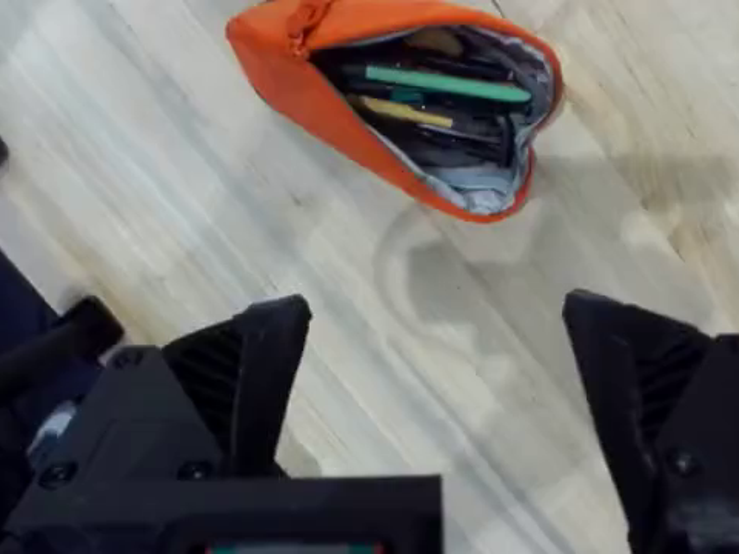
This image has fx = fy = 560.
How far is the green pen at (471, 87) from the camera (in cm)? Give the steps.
Actual size ≈ 11.4 cm
Opposite edges: (365, 72), (531, 96)
Apparent size = √((531 - 365)² + (96 - 72)²) = 168 px
Distance = focal length × actual size / apparent size = 560 × 11.4 / 168 = 38.0 cm
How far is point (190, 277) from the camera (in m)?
0.475
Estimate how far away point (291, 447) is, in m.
0.499
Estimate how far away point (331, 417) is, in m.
0.489
